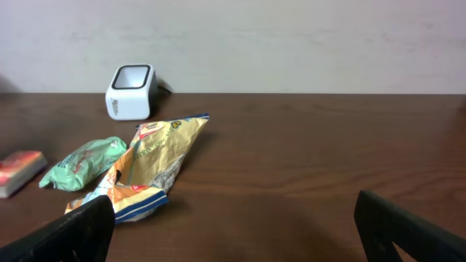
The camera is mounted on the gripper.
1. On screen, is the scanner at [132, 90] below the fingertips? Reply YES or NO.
NO
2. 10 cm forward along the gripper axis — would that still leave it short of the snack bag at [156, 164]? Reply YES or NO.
YES
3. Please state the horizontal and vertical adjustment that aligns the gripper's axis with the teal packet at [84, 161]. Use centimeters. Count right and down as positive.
-20.7, 10.6
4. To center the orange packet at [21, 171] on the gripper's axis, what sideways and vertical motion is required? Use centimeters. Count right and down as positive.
-29.2, 11.6
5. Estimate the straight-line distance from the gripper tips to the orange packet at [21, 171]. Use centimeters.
37.2
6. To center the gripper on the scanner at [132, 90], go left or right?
left
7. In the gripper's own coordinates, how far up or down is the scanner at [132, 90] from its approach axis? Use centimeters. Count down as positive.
5.4
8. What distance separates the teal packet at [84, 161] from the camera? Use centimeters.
32.9
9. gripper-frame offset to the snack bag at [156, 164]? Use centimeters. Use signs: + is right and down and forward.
-10.7, 11.2, 21.3
